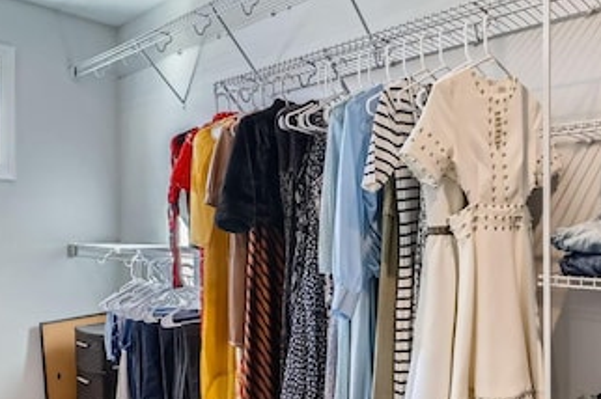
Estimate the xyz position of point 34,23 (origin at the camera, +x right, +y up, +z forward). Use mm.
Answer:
(-1506, 986, 2962)

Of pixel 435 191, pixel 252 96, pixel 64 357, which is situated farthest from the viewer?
pixel 64 357

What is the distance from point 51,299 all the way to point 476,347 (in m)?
2.52

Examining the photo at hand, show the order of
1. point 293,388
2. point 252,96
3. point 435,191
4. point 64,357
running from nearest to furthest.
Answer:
point 435,191 → point 293,388 → point 252,96 → point 64,357

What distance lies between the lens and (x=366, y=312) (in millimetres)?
1445

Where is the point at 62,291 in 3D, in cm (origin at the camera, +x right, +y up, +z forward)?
(-141, -55, 299)

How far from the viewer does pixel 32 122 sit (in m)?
2.92

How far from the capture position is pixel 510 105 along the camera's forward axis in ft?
4.56

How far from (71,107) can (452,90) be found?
2484 millimetres

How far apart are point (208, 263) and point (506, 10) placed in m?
1.25

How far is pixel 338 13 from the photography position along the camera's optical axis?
86.1 inches

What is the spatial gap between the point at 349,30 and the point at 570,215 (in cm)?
107

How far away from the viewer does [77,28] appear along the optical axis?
124 inches

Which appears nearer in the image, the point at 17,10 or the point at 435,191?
the point at 435,191

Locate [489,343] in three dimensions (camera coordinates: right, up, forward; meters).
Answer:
(0.43, -0.34, 1.24)

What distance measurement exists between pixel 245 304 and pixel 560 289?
0.96 m

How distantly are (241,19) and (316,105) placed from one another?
1062 mm

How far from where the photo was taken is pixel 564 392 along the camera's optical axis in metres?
1.53

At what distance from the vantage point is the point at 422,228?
139 cm

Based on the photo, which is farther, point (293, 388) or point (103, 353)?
point (103, 353)

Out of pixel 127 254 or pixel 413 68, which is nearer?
pixel 413 68

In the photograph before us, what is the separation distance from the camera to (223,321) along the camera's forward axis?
1.92 meters

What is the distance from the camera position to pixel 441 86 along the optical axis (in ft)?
4.34
